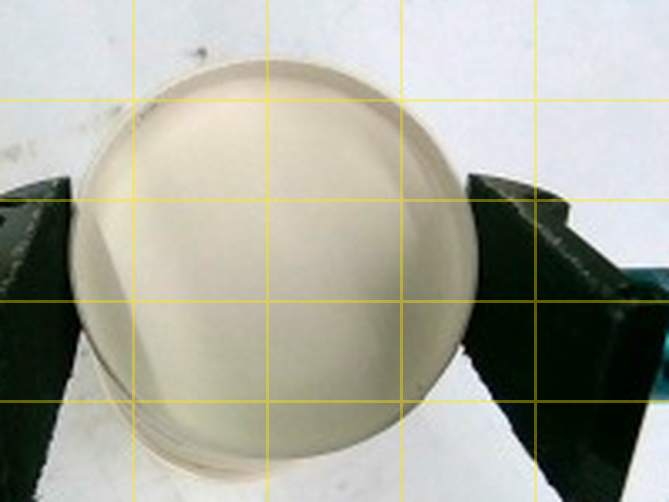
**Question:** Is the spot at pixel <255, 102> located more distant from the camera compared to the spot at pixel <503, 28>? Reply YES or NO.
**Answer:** NO.

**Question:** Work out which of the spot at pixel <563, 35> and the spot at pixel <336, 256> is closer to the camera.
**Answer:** The spot at pixel <336, 256>.

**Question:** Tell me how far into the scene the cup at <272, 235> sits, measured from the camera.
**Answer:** 10 centimeters.

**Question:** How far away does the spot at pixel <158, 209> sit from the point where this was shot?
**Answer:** 10 centimeters.

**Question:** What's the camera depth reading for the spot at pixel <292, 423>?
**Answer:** 10 centimeters.

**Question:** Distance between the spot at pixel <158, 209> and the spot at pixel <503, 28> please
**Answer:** 32 centimeters.

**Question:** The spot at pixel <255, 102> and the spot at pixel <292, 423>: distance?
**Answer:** 5 centimeters.

